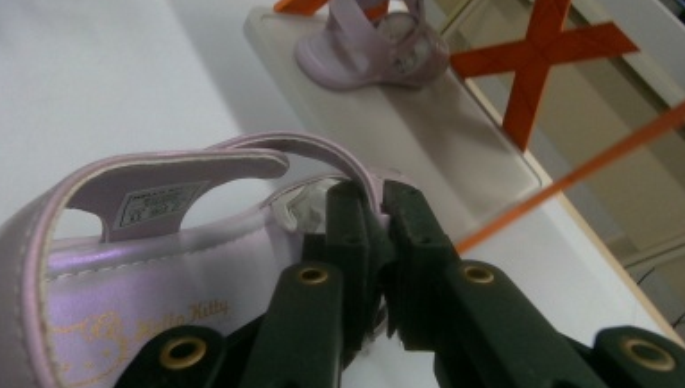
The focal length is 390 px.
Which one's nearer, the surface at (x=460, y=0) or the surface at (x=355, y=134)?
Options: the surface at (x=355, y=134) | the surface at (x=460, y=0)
the surface at (x=355, y=134)

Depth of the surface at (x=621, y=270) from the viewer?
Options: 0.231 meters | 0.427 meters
0.427 meters

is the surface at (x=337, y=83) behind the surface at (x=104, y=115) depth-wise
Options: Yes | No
Yes

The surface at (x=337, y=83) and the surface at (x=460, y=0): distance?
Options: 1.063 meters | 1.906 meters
1.906 meters

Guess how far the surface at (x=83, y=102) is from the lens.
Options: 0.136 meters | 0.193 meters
0.193 meters

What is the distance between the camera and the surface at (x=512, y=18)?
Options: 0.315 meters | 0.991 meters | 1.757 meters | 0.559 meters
1.757 meters

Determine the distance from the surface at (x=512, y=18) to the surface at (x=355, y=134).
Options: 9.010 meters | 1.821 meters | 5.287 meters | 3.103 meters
1.821 meters

